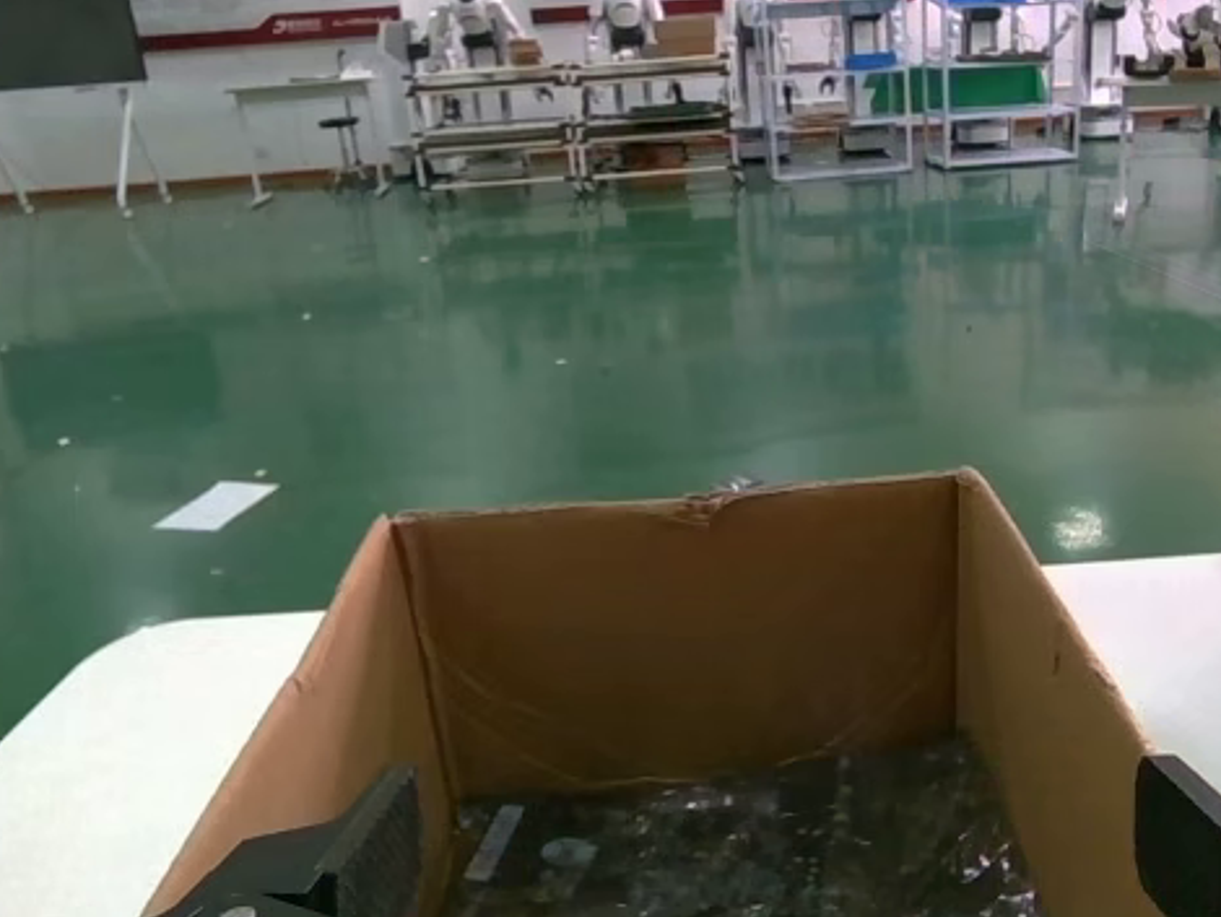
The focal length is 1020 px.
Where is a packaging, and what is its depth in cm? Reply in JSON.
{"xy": [570, 650], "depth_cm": 42.9}
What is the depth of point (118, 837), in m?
0.445
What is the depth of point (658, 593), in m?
0.422
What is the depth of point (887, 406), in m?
2.923
